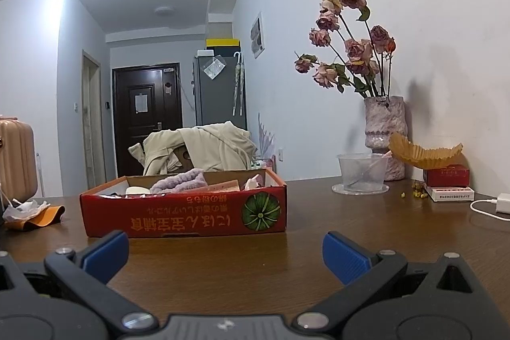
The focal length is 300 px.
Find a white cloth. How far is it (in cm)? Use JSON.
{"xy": [218, 146], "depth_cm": 138.8}
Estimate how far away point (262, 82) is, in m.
2.562
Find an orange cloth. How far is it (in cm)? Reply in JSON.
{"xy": [53, 214], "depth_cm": 53.2}
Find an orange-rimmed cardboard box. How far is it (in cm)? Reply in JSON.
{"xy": [258, 211], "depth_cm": 43.9}
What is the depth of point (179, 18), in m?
4.190
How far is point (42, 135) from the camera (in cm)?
261.1
